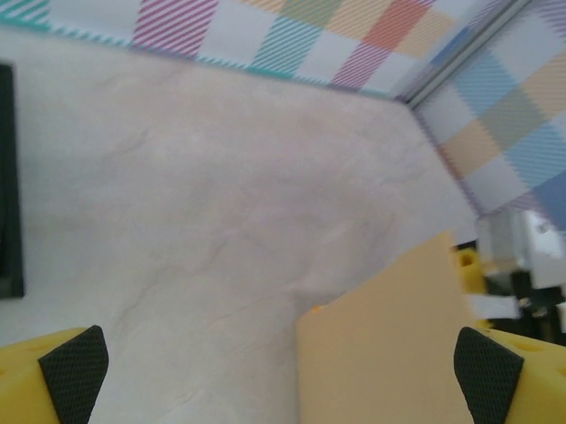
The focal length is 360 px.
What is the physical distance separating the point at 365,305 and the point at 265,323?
107mm

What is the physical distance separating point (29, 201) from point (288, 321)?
0.783ft

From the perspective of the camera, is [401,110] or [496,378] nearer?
[496,378]

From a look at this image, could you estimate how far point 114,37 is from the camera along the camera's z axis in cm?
41.9

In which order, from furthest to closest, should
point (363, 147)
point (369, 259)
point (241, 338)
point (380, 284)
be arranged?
point (363, 147)
point (369, 259)
point (241, 338)
point (380, 284)

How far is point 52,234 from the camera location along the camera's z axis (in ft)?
0.88

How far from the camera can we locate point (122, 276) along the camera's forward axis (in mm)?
279

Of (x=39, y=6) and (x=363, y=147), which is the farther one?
(x=363, y=147)

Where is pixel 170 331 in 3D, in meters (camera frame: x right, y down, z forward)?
(-0.087, 0.093, 0.276)

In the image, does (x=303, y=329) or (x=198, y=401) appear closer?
(x=198, y=401)

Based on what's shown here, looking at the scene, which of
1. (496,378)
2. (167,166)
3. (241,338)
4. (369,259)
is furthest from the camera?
(369,259)

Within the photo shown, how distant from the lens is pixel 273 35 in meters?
0.51

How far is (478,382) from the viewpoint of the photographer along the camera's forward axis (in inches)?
3.28

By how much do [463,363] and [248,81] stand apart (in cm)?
48.1

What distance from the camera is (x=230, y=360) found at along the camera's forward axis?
0.29 meters

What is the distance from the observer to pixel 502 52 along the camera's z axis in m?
0.68

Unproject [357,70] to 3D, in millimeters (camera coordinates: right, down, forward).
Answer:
(137, -260, 656)

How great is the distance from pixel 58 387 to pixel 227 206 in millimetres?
299

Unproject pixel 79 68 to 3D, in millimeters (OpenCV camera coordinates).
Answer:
(-209, -148, 362)

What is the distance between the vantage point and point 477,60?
0.71 metres

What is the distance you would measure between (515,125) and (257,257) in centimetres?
59.9

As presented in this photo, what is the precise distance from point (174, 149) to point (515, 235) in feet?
1.01

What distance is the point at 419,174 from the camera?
629mm
